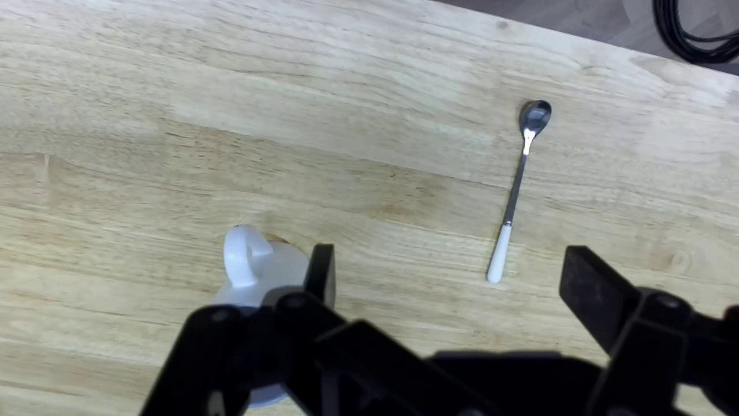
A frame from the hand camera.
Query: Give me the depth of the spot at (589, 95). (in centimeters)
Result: 37.3 centimeters
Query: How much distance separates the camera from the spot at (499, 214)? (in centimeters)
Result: 40.3 centimeters
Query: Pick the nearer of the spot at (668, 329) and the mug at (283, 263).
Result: the spot at (668, 329)
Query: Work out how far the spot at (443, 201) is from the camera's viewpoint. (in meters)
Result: 0.396 meters
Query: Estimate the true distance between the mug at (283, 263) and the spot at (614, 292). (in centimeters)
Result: 27.1 centimeters
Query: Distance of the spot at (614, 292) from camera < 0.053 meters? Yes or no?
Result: no
